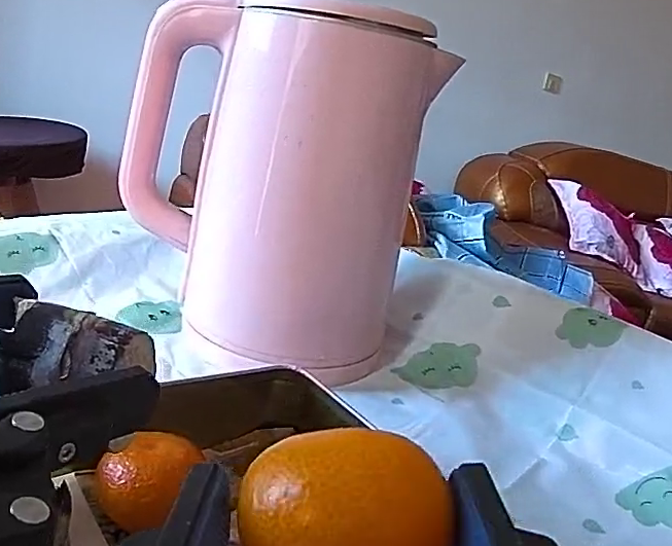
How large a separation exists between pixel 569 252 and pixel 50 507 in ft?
7.528

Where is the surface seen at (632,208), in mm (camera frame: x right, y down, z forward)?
(1382, -319, 2720)

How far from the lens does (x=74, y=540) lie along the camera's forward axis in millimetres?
218

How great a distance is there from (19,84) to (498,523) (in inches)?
97.47

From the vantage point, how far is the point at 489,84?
2699mm

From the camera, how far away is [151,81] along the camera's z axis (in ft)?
1.227

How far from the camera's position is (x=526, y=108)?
279.0 centimetres

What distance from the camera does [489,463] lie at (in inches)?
13.04

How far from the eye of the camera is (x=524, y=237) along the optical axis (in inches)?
89.35

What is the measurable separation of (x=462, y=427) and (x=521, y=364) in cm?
7.8

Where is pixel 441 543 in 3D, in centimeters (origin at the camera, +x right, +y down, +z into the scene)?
(1.8, 4.6, 10.0)

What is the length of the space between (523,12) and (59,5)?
1970 millimetres

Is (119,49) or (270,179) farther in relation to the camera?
(119,49)

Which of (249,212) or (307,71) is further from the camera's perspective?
(249,212)

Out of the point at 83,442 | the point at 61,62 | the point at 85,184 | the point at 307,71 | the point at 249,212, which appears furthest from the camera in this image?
the point at 85,184

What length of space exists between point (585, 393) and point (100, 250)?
1.199ft

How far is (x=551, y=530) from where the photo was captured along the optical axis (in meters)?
0.286

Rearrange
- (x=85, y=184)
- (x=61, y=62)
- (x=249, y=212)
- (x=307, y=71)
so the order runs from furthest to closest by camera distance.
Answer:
1. (x=85, y=184)
2. (x=61, y=62)
3. (x=249, y=212)
4. (x=307, y=71)

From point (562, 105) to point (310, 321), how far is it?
9.302ft

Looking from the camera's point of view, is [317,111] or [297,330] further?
[297,330]

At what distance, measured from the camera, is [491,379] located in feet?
1.346

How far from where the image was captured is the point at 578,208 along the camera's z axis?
94.16 inches

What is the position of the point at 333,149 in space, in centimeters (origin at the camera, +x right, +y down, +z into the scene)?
(-0.1, -6.9, 34.7)
